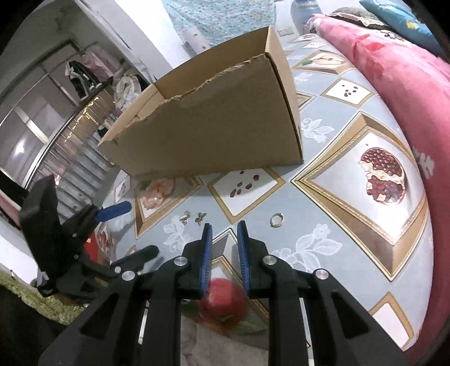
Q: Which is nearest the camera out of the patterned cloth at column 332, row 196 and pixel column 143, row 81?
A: That would be the patterned cloth at column 332, row 196.
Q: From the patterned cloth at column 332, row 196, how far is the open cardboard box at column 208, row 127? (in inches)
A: Approximately 5.0 inches.
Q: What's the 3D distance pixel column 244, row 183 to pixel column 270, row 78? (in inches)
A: Roughly 4.5 inches.
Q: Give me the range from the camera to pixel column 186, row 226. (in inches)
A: Pixel column 186, row 226 sits about 7.7 inches away.
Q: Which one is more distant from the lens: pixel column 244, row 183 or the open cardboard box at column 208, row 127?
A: I'd go with pixel column 244, row 183.
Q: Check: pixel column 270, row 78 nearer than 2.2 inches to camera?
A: nope
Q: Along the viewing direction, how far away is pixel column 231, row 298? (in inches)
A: Pixel column 231, row 298 sits about 4.9 inches away.
